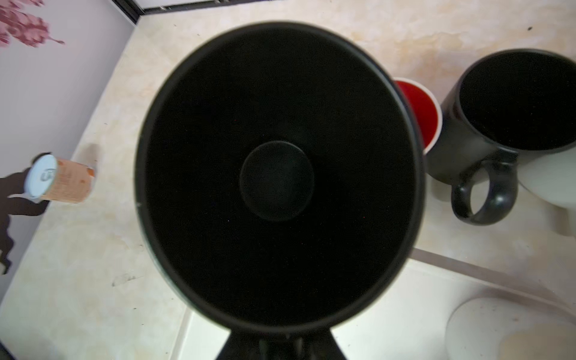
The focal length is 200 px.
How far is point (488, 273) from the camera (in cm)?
19.5
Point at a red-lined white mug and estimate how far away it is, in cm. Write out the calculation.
Position in the image: (424, 105)
Opposite edges: (411, 80), (436, 140)
Size in pixels = sqrt((436 - 411)**2 + (140 - 80)**2) = 65 px
Physical size ~ 5.9 cm
Distance from the camera = focal length * physical size / size in pixels = 200 * 5.9 / 65 = 18.2 cm
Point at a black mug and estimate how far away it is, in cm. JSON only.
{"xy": [508, 105], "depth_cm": 18.4}
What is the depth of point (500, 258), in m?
0.196
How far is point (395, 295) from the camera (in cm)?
21.0
